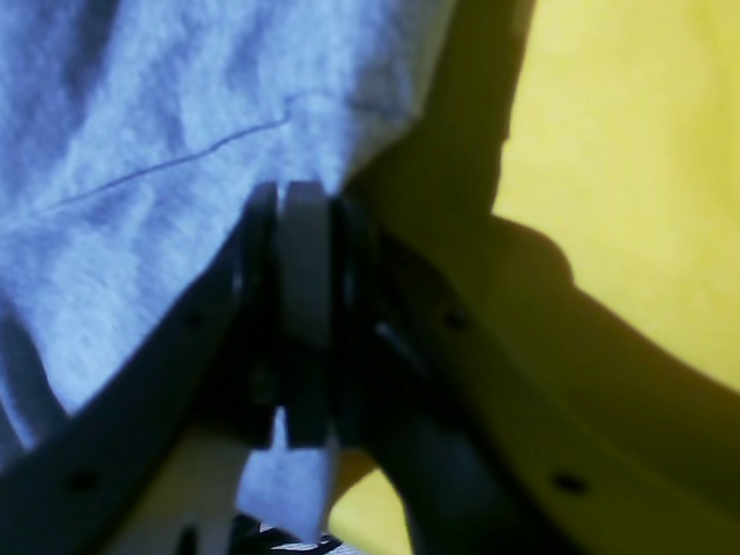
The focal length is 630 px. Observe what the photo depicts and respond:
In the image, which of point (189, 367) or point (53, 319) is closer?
point (189, 367)

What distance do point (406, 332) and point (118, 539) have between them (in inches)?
1.73

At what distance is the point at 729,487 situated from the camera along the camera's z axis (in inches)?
3.79

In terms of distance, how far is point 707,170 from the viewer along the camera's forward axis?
93 millimetres

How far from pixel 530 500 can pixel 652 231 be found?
0.179 feet

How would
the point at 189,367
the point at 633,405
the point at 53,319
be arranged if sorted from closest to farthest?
the point at 189,367 < the point at 633,405 < the point at 53,319

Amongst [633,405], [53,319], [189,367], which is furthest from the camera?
[53,319]

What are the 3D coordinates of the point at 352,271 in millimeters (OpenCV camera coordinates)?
(-3, -1, 97)

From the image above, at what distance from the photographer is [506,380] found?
76 millimetres

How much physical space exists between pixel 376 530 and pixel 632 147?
83 mm

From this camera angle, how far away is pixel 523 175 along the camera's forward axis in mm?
109

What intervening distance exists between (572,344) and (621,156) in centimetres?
3.1

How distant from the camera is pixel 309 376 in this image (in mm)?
98

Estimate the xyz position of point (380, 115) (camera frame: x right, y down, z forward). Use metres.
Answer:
(0.002, -0.027, 0.107)

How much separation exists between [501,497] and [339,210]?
2.14 inches

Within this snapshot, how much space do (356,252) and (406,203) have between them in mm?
20

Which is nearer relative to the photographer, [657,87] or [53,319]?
[657,87]

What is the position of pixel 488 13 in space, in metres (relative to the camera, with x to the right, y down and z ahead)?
(0.019, -0.044, 0.105)

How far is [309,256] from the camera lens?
9.8 cm

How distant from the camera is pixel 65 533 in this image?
2.05 inches

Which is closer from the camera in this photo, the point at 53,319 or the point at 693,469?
the point at 693,469

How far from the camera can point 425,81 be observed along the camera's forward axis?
10.6 cm

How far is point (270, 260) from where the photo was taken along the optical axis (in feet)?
0.319
